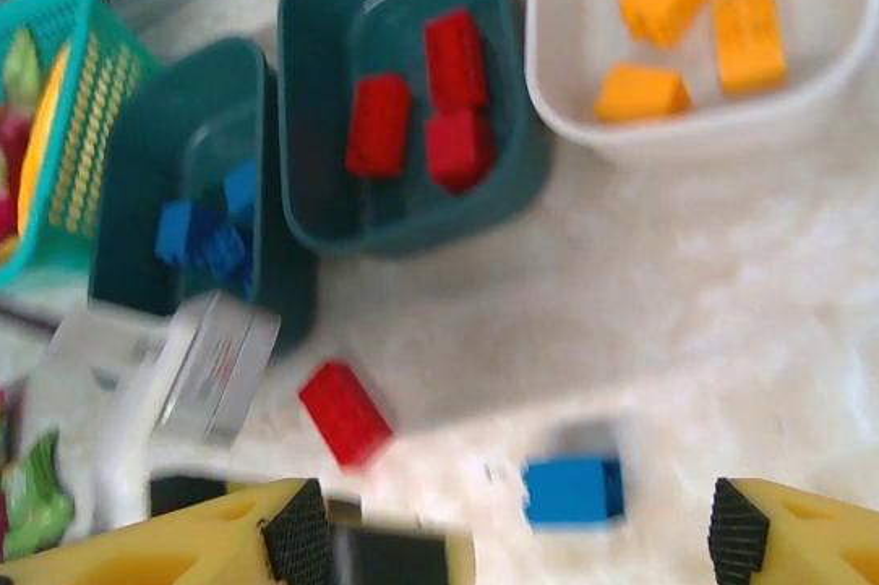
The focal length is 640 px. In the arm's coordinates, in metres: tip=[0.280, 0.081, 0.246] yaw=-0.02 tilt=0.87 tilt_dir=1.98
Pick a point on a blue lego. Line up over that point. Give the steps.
Blue lego: pixel (574, 490)
Where the gripper would land: (744, 487)
Error right in the image: about -0.072 m
Error up in the image: about 0.000 m
Image right, in the arm's axes = (cos(yaw), sin(yaw)) = (cos(-0.02), sin(-0.02)) = (1.000, -0.020)
Image up, in the arm's axes = (-sin(yaw), cos(yaw)) = (0.020, 1.000)
Move = error right * image right + error up * image up = -0.072 * (1.000, -0.020) + 0.000 * (0.020, 1.000) = (-0.072, 0.001) m
New position = tip + move = (0.280, 0.081) + (-0.072, 0.001) = (0.208, 0.082) m
Distance to move = sqrt((-0.072)^2 + 0.001^2) = 0.072 m
Lined up already (within 0.02 m)? 0.072 >= 0.02, so no
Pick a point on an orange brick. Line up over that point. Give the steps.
Orange brick: pixel (751, 59)
Where the gripper would land: (744, 487)
Error right in the image: about 0.031 m
Error up in the image: about 0.210 m
Image right, in the arm's axes = (cos(yaw), sin(yaw)) = (cos(-0.02), sin(-0.02)) = (1.000, -0.020)
Image up, in the arm's axes = (-sin(yaw), cos(yaw)) = (0.020, 1.000)
Move = error right * image right + error up * image up = 0.031 * (1.000, -0.020) + 0.210 * (0.020, 1.000) = (0.035, 0.209) m
New position = tip + move = (0.280, 0.081) + (0.035, 0.209) = (0.315, 0.290) m
Distance to move = sqrt(0.035^2 + 0.209^2) = 0.212 m
Lined up already (within 0.02 m)? 0.212 >= 0.02, so no
